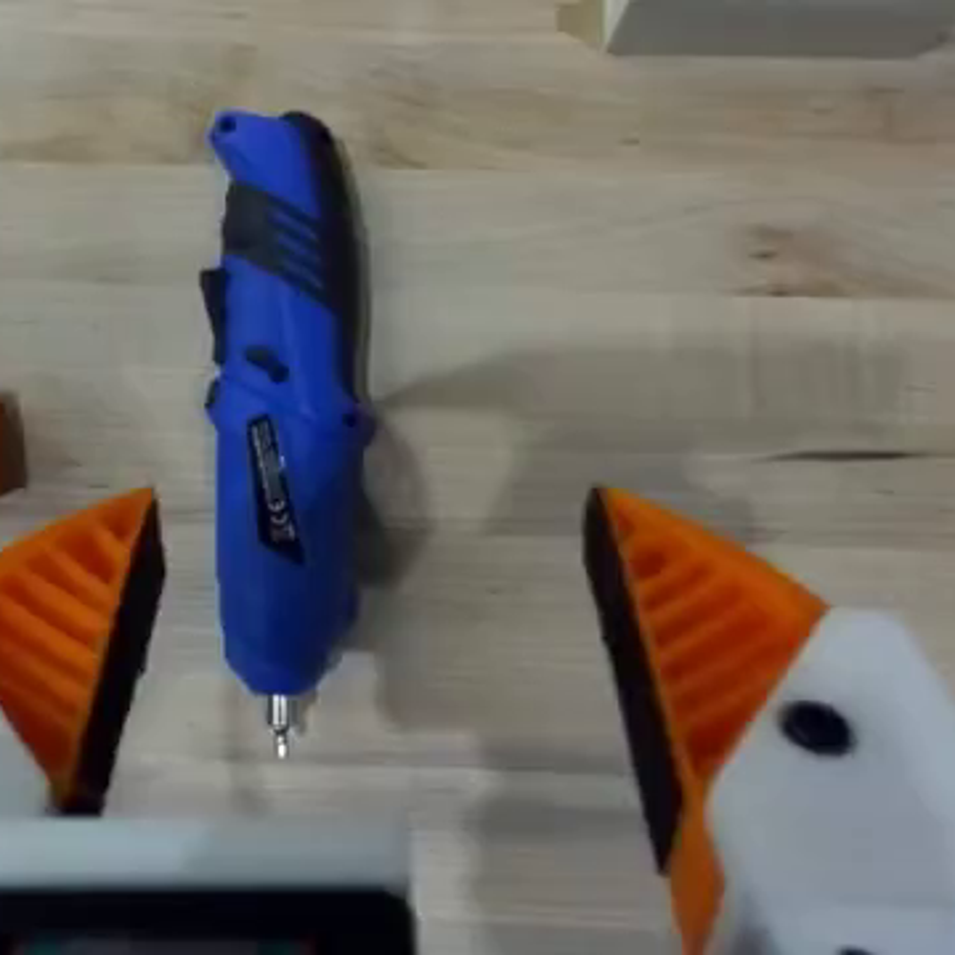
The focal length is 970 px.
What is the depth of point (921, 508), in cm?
35.6
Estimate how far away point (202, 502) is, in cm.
37.0
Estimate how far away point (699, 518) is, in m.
0.359
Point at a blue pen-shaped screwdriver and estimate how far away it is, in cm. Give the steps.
Location: (285, 399)
Edge pixels: (282, 116), (295, 726)
Size in the image = √((295 − 282)² + (726 − 116)²) = 610 px
True size ≈ 21.9 cm
Depth = focal length × true size ÷ size in the image = 970 × 21.9 ÷ 610 = 34.8 cm
